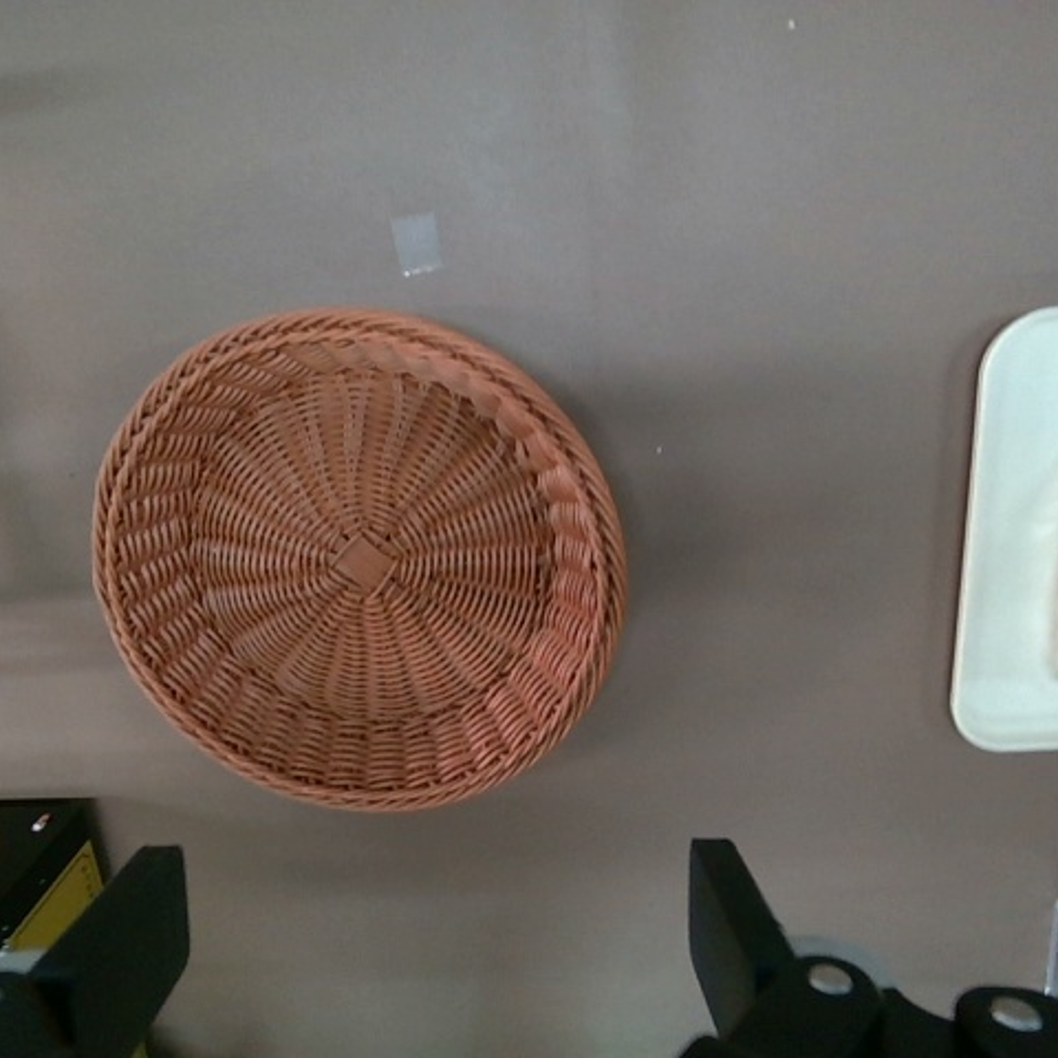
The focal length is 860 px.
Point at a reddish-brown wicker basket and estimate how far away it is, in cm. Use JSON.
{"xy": [360, 560], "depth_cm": 50.8}
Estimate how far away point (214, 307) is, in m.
0.48
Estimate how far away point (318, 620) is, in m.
0.52
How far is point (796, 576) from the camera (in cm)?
50.9
